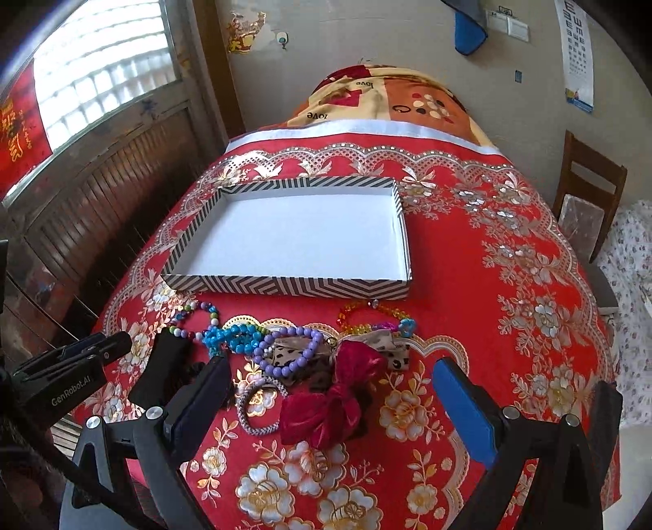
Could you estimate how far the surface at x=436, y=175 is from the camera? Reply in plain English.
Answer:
The surface at x=436, y=175 has a depth from the camera of 438 mm.
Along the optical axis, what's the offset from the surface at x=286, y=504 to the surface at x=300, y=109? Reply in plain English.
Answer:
Along the optical axis, the surface at x=300, y=109 is offset behind the surface at x=286, y=504 by 453 mm.
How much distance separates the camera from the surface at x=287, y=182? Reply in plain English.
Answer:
From where the picture was taken, the surface at x=287, y=182 is about 413 mm away.
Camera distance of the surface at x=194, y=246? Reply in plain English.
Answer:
From the look of it, the surface at x=194, y=246 is 367 mm from the camera.
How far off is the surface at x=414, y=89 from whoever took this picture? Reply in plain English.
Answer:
The estimated depth of the surface at x=414, y=89 from the camera is 539 mm.
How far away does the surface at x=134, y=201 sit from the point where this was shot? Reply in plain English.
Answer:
In camera coordinates, the surface at x=134, y=201 has a depth of 473 mm.
